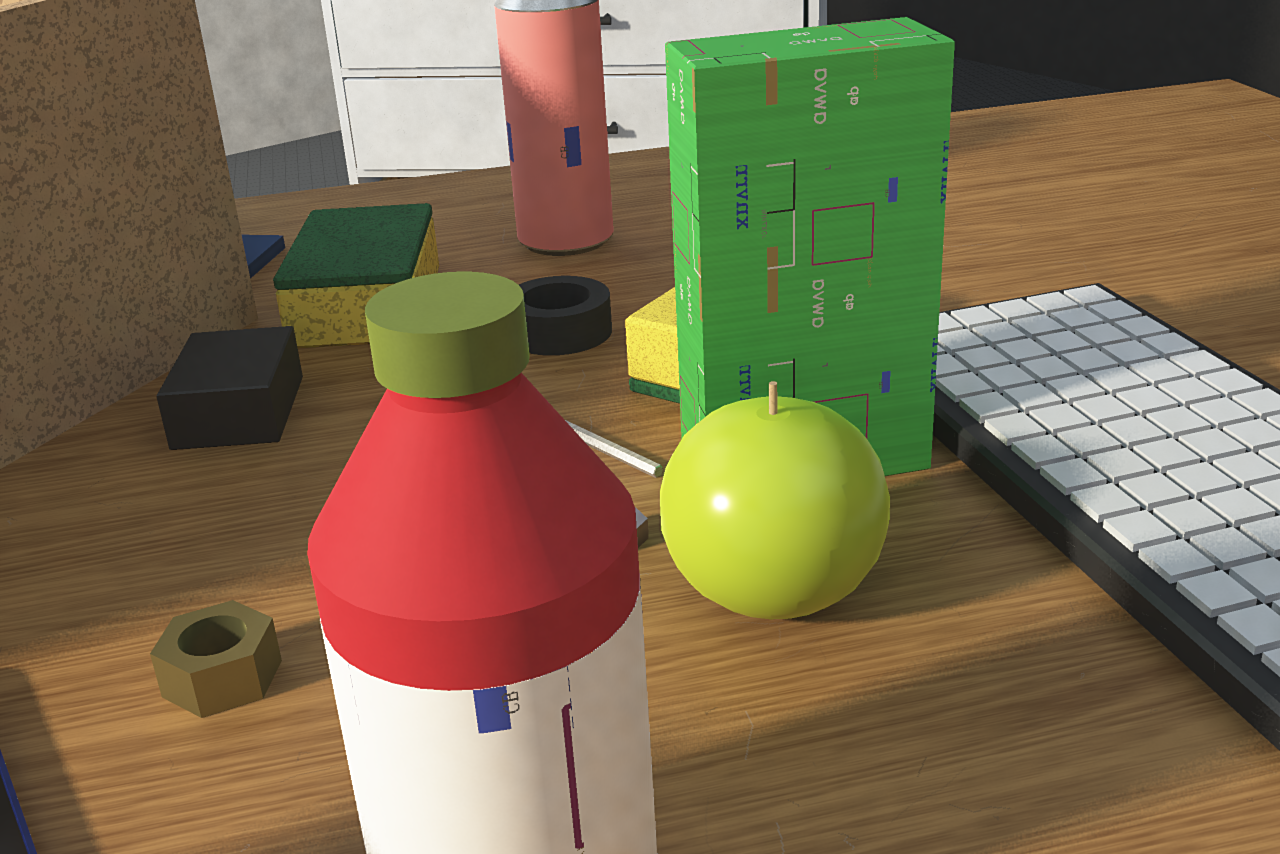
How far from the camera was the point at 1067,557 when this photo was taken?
1.512ft

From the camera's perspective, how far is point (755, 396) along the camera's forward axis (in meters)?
0.48

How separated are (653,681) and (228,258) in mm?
351

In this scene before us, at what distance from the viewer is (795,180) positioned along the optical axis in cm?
45.1

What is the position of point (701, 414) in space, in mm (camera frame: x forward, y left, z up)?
(490, -22, 4)

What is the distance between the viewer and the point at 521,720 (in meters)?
0.27

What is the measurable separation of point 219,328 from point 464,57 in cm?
136.7

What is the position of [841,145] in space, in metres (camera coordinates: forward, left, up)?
(0.449, -0.066, 0.093)

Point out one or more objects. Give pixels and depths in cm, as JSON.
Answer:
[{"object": "bottle", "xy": [482, 598], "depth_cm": 25.4}]

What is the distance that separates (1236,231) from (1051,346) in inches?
8.59

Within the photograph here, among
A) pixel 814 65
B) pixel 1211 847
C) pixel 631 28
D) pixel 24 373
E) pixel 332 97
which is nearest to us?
pixel 1211 847

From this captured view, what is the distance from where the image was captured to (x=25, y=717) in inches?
16.31

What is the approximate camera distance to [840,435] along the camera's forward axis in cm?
41.6

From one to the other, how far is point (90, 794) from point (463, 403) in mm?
206

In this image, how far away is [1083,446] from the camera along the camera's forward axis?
492mm

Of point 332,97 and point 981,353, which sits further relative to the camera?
point 332,97

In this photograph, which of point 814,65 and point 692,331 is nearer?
point 814,65

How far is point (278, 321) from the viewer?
676 mm
